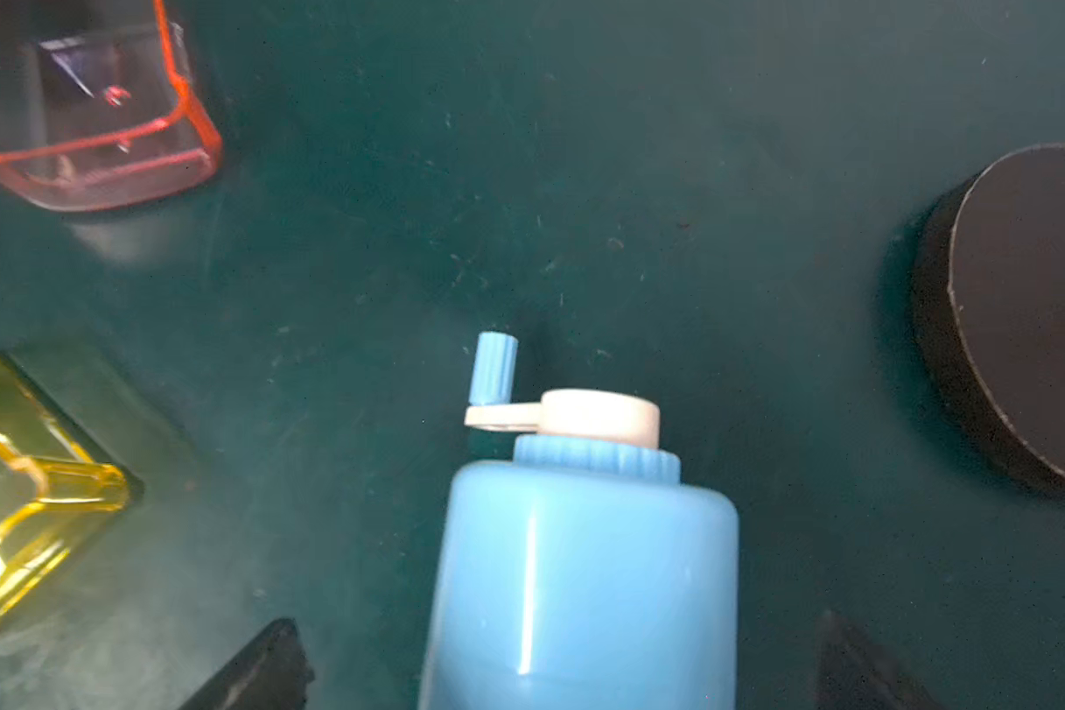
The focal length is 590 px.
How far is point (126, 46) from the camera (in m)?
0.194
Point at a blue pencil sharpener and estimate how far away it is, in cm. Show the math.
Location: (585, 622)
Edge pixels: (434, 591), (737, 607)
Size in the image = sqrt((737 - 434)^2 + (607 - 591)^2) = 303 px
Actual size ≈ 5.4 cm
Distance from the camera = focal length * actual size / size in the image = 590 * 5.4 / 303 = 10.5 cm
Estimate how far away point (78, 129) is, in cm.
18.5
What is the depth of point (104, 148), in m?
0.183
